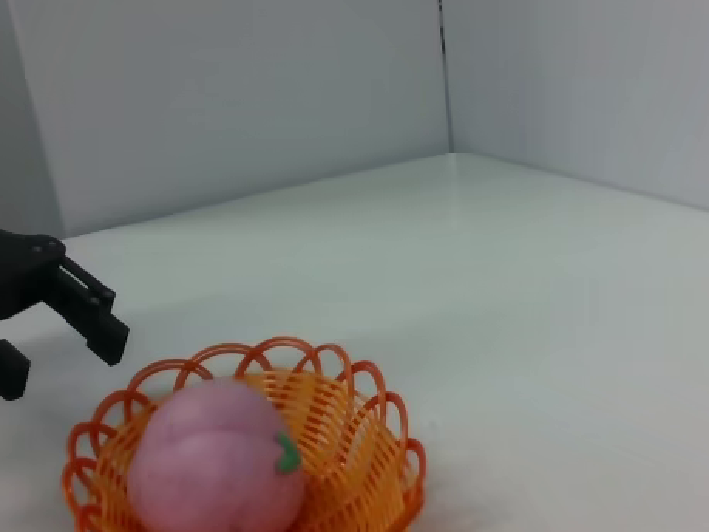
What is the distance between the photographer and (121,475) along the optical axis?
0.36m

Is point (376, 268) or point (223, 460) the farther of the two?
point (376, 268)

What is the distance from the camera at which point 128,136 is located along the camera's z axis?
0.82 meters

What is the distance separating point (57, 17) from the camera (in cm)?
77.4

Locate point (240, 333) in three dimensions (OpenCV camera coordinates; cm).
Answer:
(-6.8, 4.0, 55.7)

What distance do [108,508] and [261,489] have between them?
0.06m

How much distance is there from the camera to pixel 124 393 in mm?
394

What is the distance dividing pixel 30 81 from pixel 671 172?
1.695 feet

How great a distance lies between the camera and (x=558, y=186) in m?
0.77

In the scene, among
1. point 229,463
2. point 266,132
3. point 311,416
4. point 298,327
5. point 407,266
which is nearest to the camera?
point 229,463

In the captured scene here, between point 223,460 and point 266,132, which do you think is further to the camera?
point 266,132

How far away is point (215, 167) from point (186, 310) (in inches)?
10.98

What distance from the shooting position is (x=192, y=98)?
83.3cm

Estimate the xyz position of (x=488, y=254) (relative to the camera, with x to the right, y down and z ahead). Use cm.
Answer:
(9.1, -0.8, 63.6)

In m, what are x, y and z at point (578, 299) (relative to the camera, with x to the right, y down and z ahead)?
(0.129, 0.019, 0.543)

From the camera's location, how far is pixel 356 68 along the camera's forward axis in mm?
883

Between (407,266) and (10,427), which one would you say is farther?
(407,266)

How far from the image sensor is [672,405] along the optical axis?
41.6 centimetres

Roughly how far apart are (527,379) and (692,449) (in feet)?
0.30

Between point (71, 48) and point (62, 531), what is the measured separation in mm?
512

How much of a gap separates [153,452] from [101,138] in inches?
21.46

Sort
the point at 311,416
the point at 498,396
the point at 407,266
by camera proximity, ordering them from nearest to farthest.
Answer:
the point at 311,416 → the point at 498,396 → the point at 407,266

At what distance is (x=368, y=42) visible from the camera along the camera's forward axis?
2.889 feet
